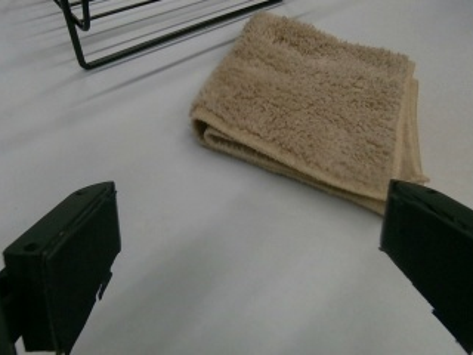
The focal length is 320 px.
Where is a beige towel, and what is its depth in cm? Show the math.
Location: (305, 104)
Endpoints: (218, 67), (417, 143)
Apparent size = sqrt((417 - 218)^2 + (143 - 67)^2) = 213 px
Real size: about 12.9 cm
Distance = focal length * real size / apparent size = 320 * 12.9 / 213 = 19.4 cm
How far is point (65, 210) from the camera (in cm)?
7.6
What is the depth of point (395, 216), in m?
0.09
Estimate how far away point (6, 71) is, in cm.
19.8
